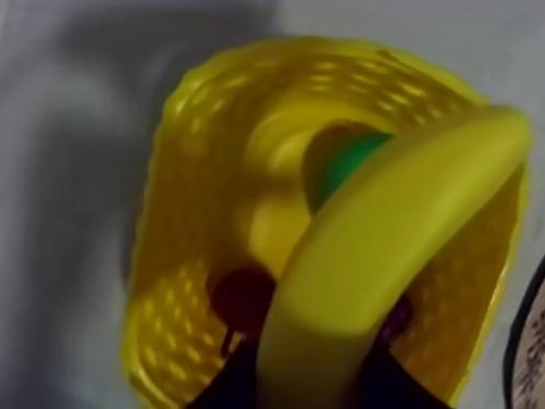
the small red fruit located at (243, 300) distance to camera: 11.2 inches
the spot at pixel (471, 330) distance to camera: 8.2 inches
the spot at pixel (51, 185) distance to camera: 12.3 inches
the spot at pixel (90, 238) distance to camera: 12.5 inches
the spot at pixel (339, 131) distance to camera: 10.6 inches
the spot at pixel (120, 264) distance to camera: 12.6 inches
